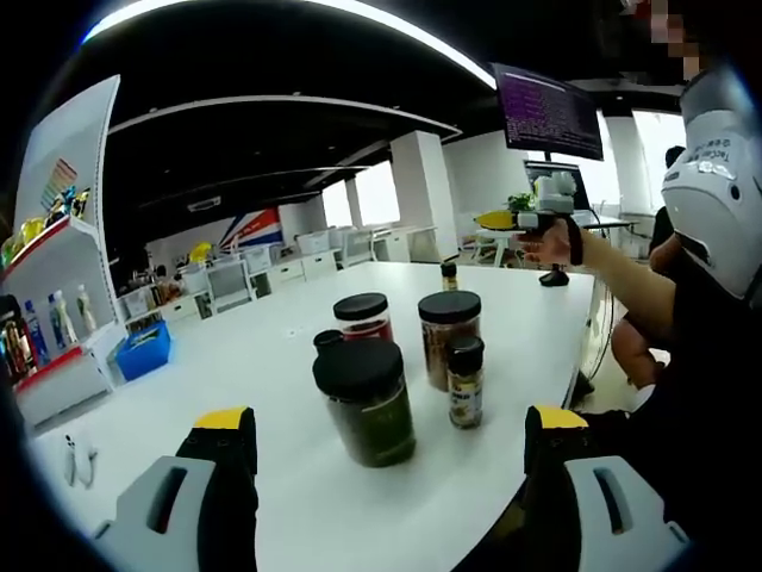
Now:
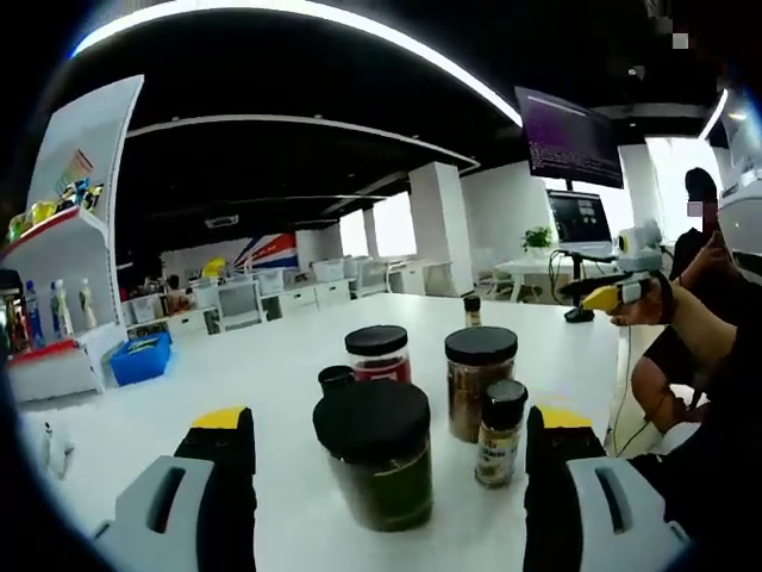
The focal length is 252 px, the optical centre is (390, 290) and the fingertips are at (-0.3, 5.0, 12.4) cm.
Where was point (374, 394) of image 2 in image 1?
[359, 349]
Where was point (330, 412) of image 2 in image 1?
[325, 366]
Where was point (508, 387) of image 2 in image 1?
[469, 341]
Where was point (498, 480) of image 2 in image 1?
[468, 421]
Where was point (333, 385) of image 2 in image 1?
[327, 346]
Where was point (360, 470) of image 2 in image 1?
[351, 408]
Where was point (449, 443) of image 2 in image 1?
[428, 393]
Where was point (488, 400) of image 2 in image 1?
[452, 351]
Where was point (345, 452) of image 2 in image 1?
[339, 392]
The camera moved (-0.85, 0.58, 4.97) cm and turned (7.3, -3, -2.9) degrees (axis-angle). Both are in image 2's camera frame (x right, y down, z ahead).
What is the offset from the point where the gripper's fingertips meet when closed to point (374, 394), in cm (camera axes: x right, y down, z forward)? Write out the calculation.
Match in image 1: (359, 349)
Lens distortion: too large to triangulate
Depth by eye ≈ 18.2 cm
Right of the camera ≈ -1.2 cm
Down from the camera ≈ 8.0 cm
From the fingertips = (right, down, depth) − fingertips = (-1.2, 8.0, 18.2) − (-0.3, 5.0, 12.4) = (-0.9, 3.0, 5.8) cm
Is that point where the fingertips would close? no
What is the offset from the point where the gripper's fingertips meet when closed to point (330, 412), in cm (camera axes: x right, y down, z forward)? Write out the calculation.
Match in image 1: (325, 366)
Lens distortion: too large to triangulate
Depth by eye ≈ 16.1 cm
Right of the camera ≈ -4.3 cm
Down from the camera ≈ 8.7 cm
From the fingertips = (right, down, depth) − fingertips = (-4.3, 8.7, 16.1) − (-0.3, 5.0, 12.4) = (-4.0, 3.7, 3.7) cm
Is that point where the fingertips would close? no
